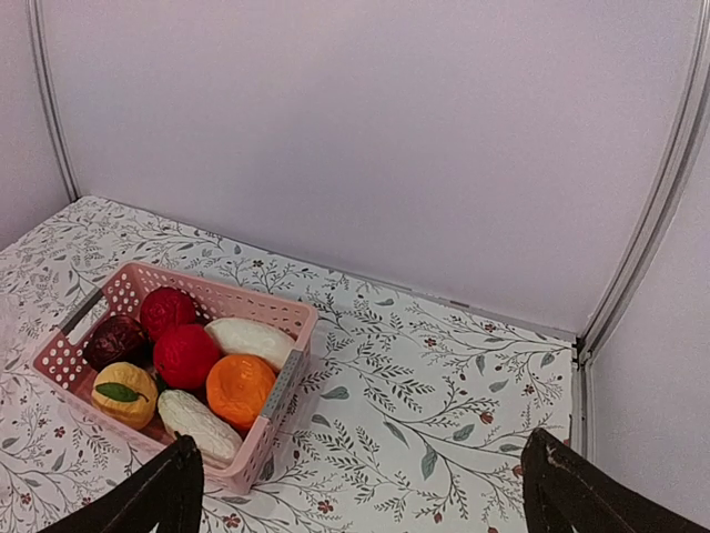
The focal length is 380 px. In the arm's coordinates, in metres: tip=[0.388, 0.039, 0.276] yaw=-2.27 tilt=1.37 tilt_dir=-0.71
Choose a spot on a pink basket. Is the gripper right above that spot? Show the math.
Pink basket: at (60, 363)
Going straight down, the gripper lands: below the image
Gap right in the image ≈ -0.346 m
Gap up in the image ≈ 0.163 m
Image right, in the arm's axes = (cos(yaw), sin(yaw)) = (cos(-2.27), sin(-2.27)) = (-0.644, -0.765)
Image up, in the arm's axes = (-sin(yaw), cos(yaw)) = (0.765, -0.644)
Move = gap right × image right + gap up × image up = -0.346 × (-0.644, -0.765) + 0.163 × (0.765, -0.644) = (0.348, 0.160) m
New position = tip + move = (0.388, 0.039) + (0.348, 0.160) = (0.736, 0.199) m
Distance to move = √(0.348² + 0.160²) = 0.383 m
Lined up (within 0.02 m)? 0.383 ≥ 0.02, so no
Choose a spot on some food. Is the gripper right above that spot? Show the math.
Food: at (240, 382)
Going straight down, the gripper lands: below the image
Gap right in the image ≈ -0.109 m
Gap up in the image ≈ 0.168 m
Image right, in the arm's axes = (cos(yaw), sin(yaw)) = (cos(-2.27), sin(-2.27)) = (-0.644, -0.765)
Image up, in the arm's axes = (-sin(yaw), cos(yaw)) = (0.765, -0.644)
Move = gap right × image right + gap up × image up = -0.109 × (-0.644, -0.765) + 0.168 × (0.765, -0.644) = (0.199, -0.025) m
New position = tip + move = (0.388, 0.039) + (0.199, -0.025) = (0.587, 0.014) m
Distance to move = √(0.199² + (-0.025)²) = 0.201 m
Lined up (within 0.02 m)? 0.201 ≥ 0.02, so no
